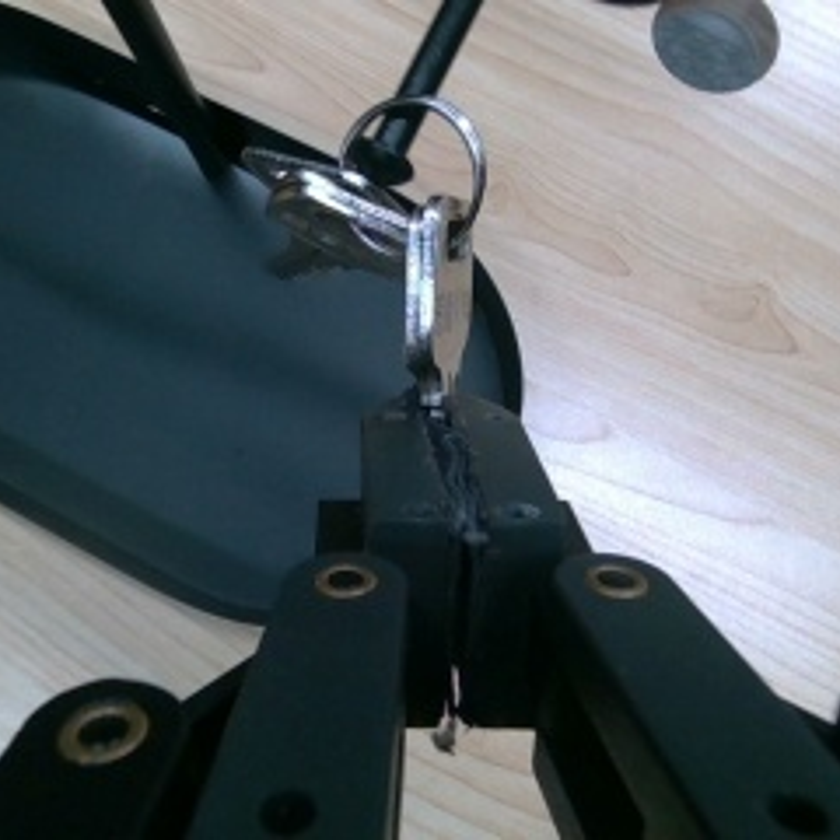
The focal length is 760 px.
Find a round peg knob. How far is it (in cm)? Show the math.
Location: (712, 36)
Edges: (656, 47), (778, 47)
Apparent size = 778 - 656 = 122 px
Real size ≈ 4.8 cm
Distance from the camera = focal length · real size / apparent size = 760 · 4.8 / 122 = 29.9 cm
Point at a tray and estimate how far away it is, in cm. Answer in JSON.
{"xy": [68, 330], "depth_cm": 28.0}
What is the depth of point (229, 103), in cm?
29.5
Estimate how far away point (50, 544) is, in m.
0.269
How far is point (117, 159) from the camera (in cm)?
29.0
